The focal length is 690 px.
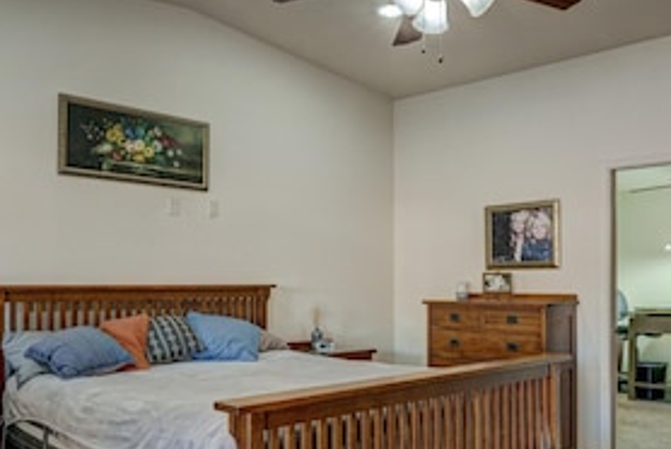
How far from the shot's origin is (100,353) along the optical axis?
353cm

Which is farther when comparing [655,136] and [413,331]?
[413,331]

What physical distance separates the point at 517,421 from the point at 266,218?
264 centimetres

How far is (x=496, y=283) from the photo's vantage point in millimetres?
5572

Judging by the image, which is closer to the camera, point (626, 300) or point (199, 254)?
point (199, 254)

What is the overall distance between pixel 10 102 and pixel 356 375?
2.48m

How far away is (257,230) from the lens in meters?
5.17

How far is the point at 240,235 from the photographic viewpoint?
5049 mm

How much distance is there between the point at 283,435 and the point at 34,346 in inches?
77.6

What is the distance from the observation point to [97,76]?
4.27 metres

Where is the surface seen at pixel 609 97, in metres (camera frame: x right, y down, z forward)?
(1.88, -0.86, 5.15)

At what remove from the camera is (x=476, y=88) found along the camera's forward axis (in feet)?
19.3

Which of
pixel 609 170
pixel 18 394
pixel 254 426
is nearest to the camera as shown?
pixel 254 426

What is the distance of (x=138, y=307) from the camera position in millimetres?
4308

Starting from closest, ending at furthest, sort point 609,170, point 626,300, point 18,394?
point 18,394 < point 609,170 < point 626,300

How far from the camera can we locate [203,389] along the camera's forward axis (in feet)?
9.95

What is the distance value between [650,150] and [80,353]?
153 inches

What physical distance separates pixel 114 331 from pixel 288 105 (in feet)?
7.85

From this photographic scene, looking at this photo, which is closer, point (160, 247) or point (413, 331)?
point (160, 247)

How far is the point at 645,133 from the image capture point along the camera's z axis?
497 centimetres

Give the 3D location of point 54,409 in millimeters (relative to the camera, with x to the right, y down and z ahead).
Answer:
(-1330, 870, 3090)

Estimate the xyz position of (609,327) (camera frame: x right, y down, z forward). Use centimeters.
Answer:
(190, 74, 505)

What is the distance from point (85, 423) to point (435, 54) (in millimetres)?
3671
